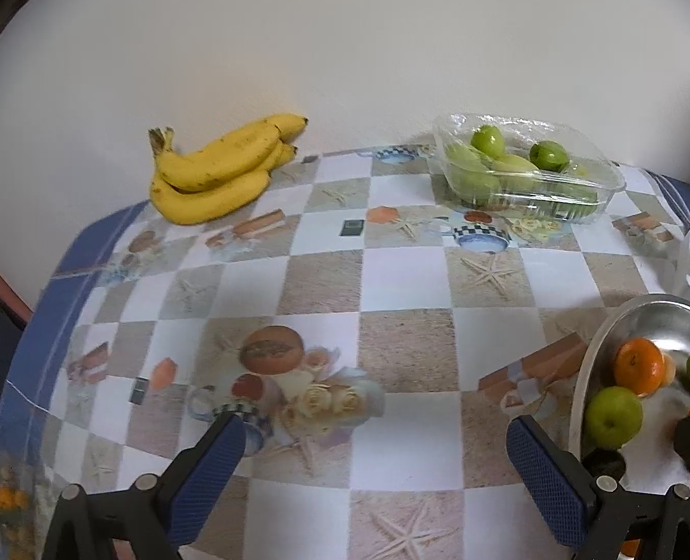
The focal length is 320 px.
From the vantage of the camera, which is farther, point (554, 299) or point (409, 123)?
point (409, 123)

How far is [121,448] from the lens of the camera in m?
0.190

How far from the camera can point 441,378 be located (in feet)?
0.603

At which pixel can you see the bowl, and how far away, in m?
(604, 336), 0.143 m

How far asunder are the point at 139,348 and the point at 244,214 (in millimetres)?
186

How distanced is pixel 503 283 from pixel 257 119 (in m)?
0.358

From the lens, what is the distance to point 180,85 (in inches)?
13.12

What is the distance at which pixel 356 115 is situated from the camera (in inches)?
14.29

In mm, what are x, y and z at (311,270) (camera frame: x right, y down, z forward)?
(-28, -8, 262)

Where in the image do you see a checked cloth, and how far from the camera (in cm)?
[317,280], 25.4 cm

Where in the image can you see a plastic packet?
[6, 500]

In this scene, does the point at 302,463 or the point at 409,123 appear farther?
the point at 409,123

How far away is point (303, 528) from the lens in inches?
5.53

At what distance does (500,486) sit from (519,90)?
1.351 ft

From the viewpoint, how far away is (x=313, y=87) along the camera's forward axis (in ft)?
1.113

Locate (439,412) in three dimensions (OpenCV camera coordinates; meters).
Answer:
(0.056, 0.079, 0.171)

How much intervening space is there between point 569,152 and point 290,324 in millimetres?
359

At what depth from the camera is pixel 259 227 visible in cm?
32.0

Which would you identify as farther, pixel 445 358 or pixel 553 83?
pixel 553 83

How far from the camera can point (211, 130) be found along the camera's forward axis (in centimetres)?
38.4
